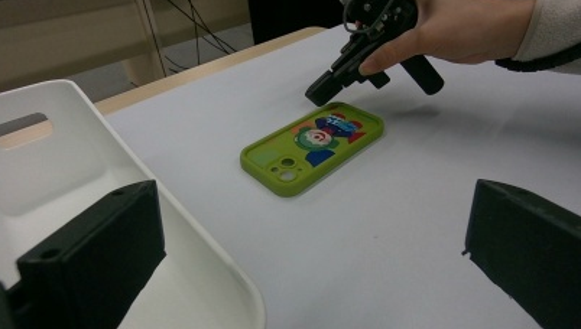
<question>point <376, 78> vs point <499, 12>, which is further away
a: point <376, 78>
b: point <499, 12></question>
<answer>a</answer>
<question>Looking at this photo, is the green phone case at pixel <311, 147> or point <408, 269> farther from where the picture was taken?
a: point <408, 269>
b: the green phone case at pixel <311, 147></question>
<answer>b</answer>
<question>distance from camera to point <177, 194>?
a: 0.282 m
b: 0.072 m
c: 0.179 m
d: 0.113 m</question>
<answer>a</answer>
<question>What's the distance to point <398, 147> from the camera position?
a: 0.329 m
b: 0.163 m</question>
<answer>a</answer>
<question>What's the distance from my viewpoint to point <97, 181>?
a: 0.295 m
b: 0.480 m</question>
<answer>a</answer>
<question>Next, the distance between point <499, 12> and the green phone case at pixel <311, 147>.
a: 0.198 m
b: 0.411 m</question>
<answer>a</answer>
